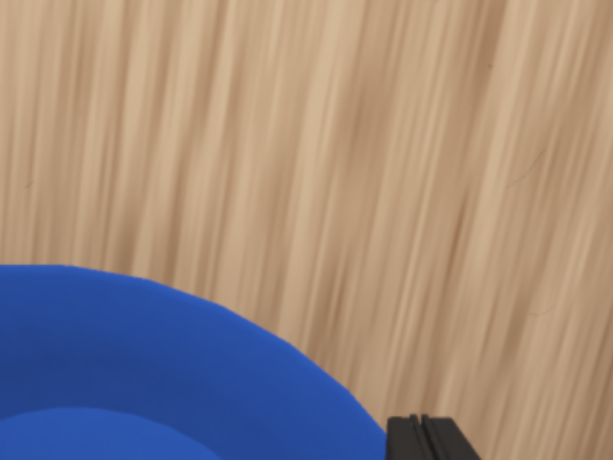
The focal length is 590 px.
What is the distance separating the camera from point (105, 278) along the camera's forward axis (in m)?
0.154

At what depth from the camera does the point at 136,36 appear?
16.8cm

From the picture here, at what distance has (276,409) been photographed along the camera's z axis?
0.549 ft

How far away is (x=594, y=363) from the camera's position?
17.8 centimetres

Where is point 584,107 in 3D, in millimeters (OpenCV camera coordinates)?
(78, -34, 166)

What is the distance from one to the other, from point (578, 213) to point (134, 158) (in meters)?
0.129

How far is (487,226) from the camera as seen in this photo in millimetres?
172

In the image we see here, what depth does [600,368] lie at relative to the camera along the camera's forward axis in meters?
0.178

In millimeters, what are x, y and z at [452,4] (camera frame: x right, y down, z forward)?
(40, -61, 163)

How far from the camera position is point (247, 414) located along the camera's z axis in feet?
0.565

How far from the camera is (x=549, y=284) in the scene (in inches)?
6.87

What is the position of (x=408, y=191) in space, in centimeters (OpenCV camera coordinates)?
(3.0, -1.1, 17.2)

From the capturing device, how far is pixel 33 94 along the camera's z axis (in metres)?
0.171
